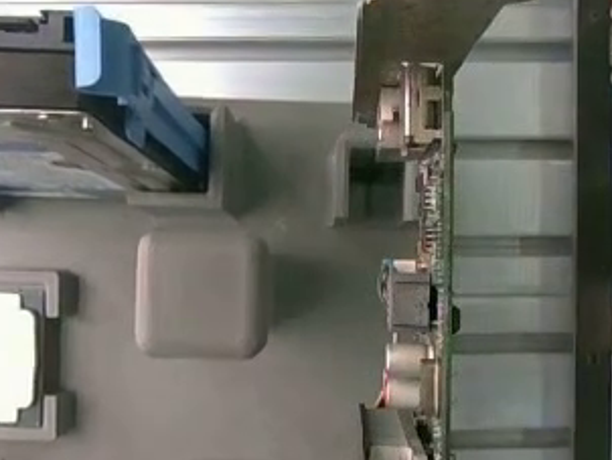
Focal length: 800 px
(1) From the spot at <262, 361>, how far is the spot at <161, 321>, in cm? Reply in plain English.
Solution: Roughly 14.4 centimetres in a straight line.
(2) What is the range offset of the spot at <242, 309> behind the spot at <442, 371>, in cm? Reply in plain English.
Solution: The spot at <242, 309> sits 4.1 centimetres further back.
(3) What's the depth to the spot at <531, 17>, in cm? Reply in plain English.
Solution: Around 33.2 centimetres.
